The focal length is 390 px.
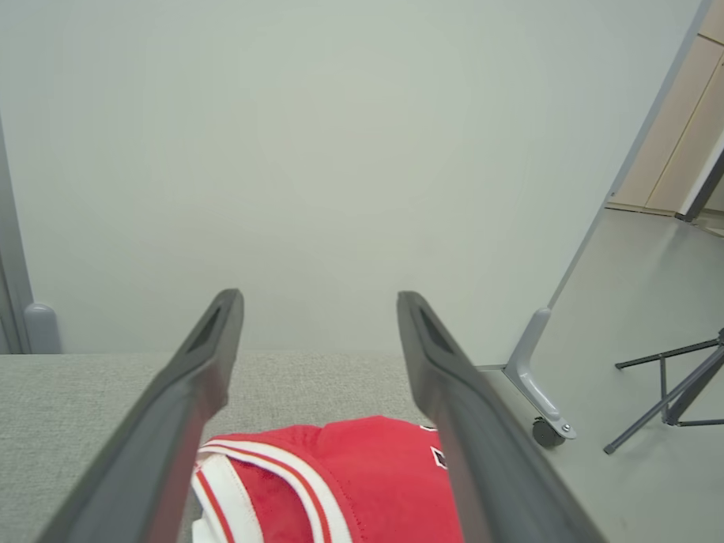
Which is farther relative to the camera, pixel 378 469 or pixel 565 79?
pixel 565 79

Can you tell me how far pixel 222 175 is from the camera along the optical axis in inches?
20.61

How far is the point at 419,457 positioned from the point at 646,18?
79.5 cm

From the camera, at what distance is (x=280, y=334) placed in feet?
2.215

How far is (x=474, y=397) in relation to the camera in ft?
0.255

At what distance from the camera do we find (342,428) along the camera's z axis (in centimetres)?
23.8

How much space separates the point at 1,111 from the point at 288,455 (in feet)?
1.667

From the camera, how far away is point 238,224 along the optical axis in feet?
1.843

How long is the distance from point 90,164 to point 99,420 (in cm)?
35.4

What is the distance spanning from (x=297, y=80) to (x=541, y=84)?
0.397 m

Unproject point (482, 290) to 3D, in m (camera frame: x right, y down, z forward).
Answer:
(0.236, 0.038, 0.819)

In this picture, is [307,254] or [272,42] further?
[307,254]

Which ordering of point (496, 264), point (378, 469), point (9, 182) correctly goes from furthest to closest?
point (496, 264), point (9, 182), point (378, 469)

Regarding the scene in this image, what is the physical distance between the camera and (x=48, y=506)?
193 millimetres

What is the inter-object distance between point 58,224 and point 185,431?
557 mm

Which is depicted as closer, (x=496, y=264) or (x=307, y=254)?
(x=307, y=254)

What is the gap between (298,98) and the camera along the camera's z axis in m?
0.518

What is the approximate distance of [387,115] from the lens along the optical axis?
0.579 meters

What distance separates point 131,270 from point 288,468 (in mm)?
454

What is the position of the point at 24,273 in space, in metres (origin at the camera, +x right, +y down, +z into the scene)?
(-0.469, 0.004, 0.481)

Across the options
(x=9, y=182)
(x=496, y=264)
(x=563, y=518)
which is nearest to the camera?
(x=563, y=518)

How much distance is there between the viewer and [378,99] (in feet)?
1.850

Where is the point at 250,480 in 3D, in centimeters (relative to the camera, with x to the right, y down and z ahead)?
(-6.0, 11.4, 20.7)
